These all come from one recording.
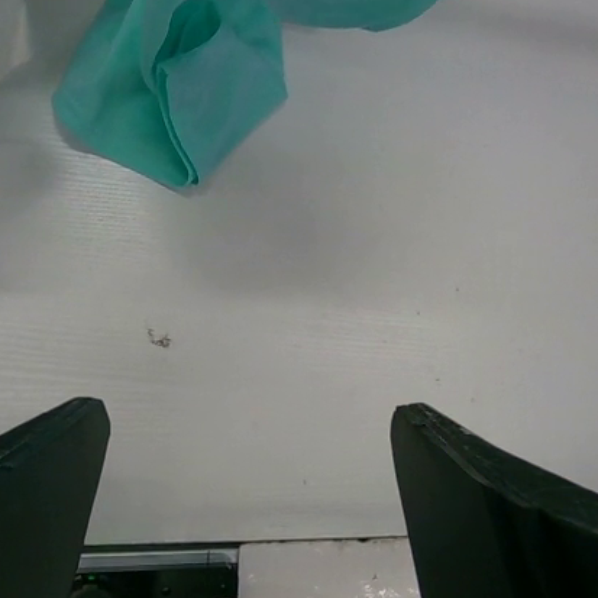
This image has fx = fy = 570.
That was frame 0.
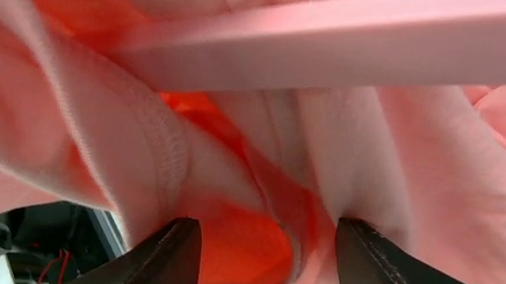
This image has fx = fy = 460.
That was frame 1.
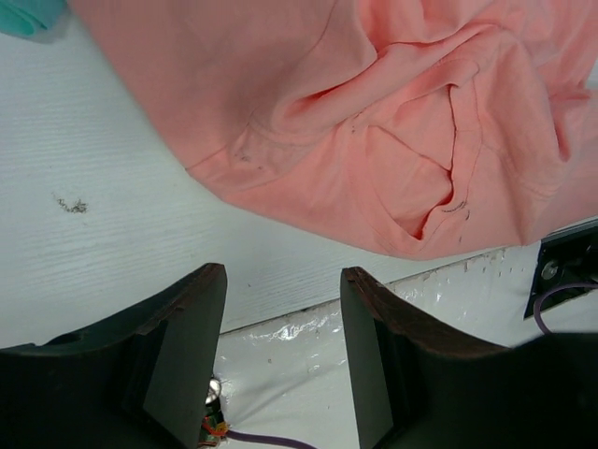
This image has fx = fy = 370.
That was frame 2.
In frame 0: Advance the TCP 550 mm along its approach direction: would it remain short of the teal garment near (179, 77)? No.
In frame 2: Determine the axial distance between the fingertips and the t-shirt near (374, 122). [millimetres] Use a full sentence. Counting only the direction the gripper points, the t-shirt near (374, 122) is ahead of the jaw tips by 169 mm.
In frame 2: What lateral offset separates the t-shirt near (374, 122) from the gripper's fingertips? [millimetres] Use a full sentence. The lateral move that lines the hand up with the t-shirt near (374, 122) is 67 mm to the right.
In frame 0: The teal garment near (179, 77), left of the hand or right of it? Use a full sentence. To bring the tool in line with the teal garment near (179, 77), nudge it left.
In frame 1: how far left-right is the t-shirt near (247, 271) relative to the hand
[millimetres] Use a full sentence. Lining my fingers up with the t-shirt near (247, 271) takes a sideways move of 6 mm to the left.
